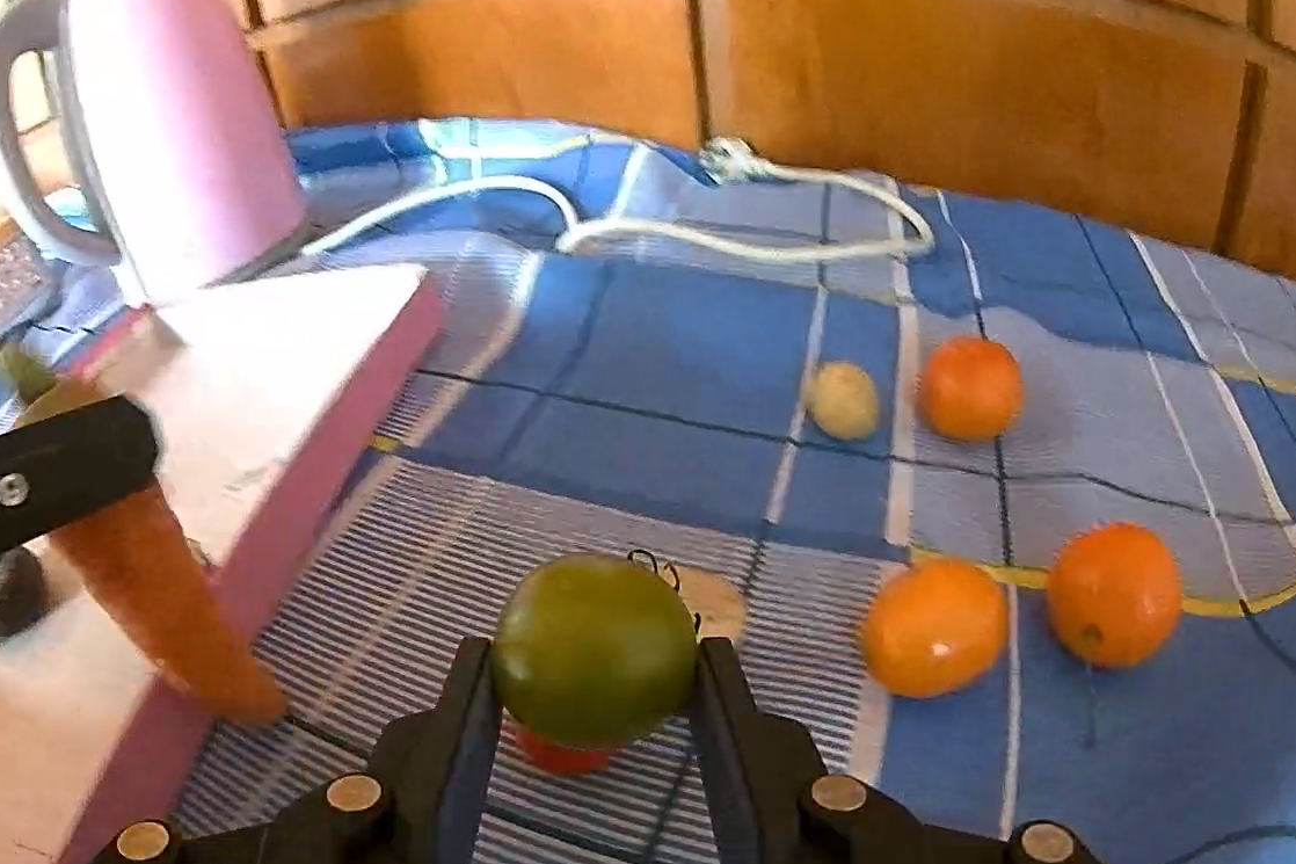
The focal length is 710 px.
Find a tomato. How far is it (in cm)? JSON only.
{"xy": [591, 666], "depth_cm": 10.6}
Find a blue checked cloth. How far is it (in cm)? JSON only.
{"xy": [1131, 817], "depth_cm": 12.1}
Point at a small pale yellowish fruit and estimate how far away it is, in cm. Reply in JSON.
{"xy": [843, 399], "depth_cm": 23.6}
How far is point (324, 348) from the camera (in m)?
0.313
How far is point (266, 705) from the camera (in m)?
0.164
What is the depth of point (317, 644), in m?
0.191
